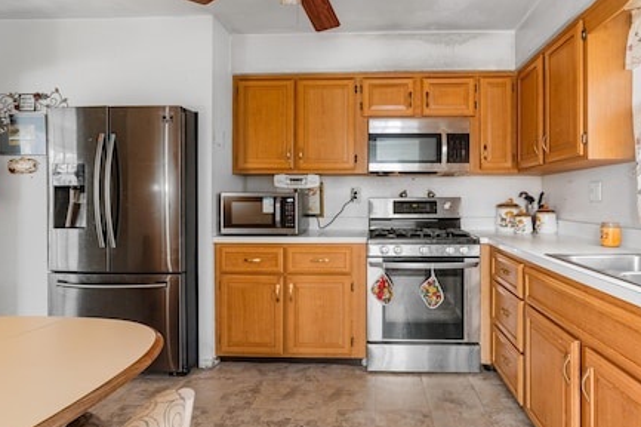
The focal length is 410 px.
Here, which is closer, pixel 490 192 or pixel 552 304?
pixel 552 304

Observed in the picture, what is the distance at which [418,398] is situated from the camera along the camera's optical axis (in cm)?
243

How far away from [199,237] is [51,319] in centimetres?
166

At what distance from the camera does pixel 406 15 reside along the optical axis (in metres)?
2.85

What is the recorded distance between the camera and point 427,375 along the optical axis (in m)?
2.72

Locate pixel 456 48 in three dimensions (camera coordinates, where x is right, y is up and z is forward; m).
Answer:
(1.09, 1.31, 3.14)

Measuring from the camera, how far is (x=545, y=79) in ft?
7.78

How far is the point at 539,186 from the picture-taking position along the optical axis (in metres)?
3.20

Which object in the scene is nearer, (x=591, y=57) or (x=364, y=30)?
(x=591, y=57)

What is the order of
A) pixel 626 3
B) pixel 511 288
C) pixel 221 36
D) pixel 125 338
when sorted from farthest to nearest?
pixel 221 36, pixel 511 288, pixel 626 3, pixel 125 338

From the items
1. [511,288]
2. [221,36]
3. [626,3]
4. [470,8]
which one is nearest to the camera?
[626,3]

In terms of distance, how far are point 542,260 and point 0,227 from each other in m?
3.64

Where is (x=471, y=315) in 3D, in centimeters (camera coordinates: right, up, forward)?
(101, -67, 268)

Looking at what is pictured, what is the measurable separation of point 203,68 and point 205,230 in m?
1.16

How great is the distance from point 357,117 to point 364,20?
0.71m

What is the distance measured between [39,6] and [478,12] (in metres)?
3.05

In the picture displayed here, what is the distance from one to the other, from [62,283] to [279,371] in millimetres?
1523

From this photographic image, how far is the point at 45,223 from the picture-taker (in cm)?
326

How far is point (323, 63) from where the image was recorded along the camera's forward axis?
3.27 metres

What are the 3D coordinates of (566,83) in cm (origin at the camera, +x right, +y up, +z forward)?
(133, 70, 208)

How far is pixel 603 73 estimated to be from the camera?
6.05 feet

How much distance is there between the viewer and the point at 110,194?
2826 millimetres

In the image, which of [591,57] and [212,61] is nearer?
[591,57]
